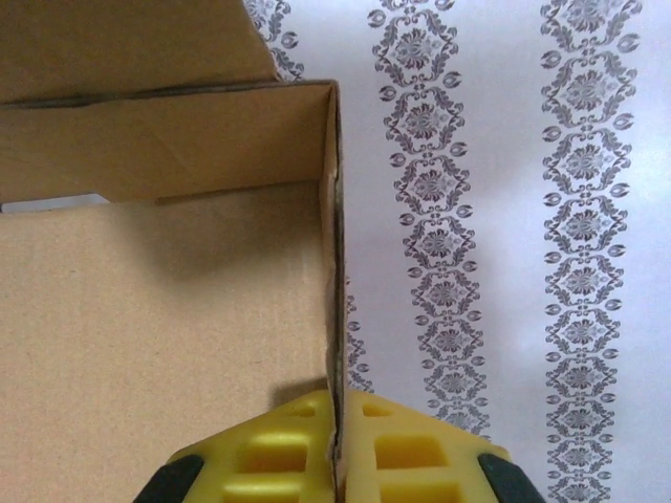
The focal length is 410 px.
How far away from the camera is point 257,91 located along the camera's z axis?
2.83 inches

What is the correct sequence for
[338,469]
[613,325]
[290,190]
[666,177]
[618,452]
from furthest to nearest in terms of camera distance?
[618,452]
[613,325]
[666,177]
[290,190]
[338,469]

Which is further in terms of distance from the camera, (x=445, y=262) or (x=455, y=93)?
(x=445, y=262)

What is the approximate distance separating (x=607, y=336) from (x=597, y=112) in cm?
22.9

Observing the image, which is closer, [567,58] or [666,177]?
[567,58]

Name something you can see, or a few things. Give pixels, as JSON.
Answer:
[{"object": "paper box", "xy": [157, 314]}]

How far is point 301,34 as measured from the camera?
355 millimetres

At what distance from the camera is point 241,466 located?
64 millimetres

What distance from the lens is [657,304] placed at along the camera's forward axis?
15.81 inches

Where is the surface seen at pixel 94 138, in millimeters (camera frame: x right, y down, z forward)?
(-48, -23, 82)

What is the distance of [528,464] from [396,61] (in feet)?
1.62

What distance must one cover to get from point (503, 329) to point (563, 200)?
0.15m

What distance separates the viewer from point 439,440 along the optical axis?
69 mm

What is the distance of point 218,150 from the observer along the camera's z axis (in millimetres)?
92

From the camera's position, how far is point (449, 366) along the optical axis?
0.47m

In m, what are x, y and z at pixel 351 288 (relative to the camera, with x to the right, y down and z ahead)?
(0.018, 0.036, 0.452)

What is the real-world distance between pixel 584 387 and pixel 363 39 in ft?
1.41

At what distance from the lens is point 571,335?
0.43 meters
